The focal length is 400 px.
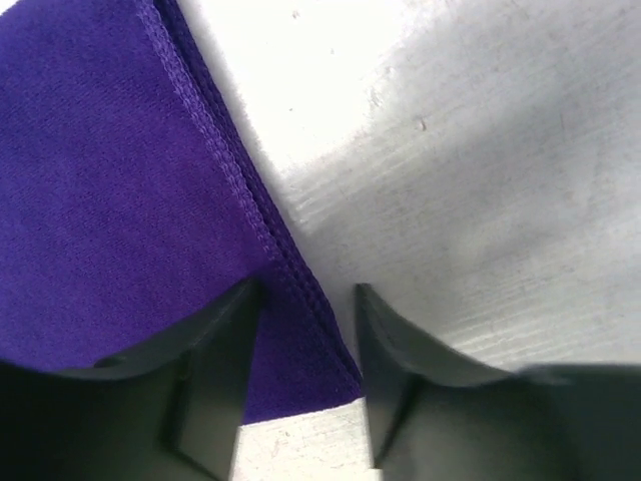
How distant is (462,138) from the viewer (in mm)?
126

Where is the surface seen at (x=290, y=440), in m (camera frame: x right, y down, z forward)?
(-0.014, 0.098, 0.196)

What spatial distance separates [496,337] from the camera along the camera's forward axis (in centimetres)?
15.1

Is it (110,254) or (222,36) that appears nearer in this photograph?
(222,36)

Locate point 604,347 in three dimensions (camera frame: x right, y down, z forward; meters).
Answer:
(0.105, 0.038, 0.143)

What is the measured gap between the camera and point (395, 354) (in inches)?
3.18

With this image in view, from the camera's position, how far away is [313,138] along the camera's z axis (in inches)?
5.34

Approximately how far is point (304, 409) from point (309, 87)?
0.13 meters

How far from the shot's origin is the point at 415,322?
0.510 feet

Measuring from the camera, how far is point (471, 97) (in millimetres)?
121

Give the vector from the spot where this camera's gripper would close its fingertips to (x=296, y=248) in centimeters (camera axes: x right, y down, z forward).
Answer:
(-0.3, -1.6, 0.2)

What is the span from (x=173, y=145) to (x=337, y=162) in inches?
2.28

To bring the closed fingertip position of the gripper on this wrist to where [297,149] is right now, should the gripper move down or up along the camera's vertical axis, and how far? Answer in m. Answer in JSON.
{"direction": "up", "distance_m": 0.050}

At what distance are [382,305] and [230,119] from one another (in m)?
0.08

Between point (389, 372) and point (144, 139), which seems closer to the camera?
point (389, 372)

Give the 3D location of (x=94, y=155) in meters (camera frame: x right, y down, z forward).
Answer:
(-0.084, -0.034, 0.147)

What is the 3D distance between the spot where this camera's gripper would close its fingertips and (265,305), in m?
0.02

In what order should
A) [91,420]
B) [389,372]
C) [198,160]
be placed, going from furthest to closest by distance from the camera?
[198,160] > [389,372] > [91,420]

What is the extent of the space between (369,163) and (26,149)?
134 millimetres

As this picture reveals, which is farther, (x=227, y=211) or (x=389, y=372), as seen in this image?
(x=227, y=211)

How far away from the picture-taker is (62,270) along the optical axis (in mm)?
173

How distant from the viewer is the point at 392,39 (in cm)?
11.9

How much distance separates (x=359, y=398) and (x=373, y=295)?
2.50 inches

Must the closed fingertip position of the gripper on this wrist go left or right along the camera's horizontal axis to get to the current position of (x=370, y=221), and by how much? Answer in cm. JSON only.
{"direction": "right", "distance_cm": 2.4}

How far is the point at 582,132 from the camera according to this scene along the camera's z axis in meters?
0.12

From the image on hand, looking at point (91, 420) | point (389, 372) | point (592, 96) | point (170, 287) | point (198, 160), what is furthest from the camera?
point (170, 287)

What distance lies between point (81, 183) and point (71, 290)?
5.3 centimetres
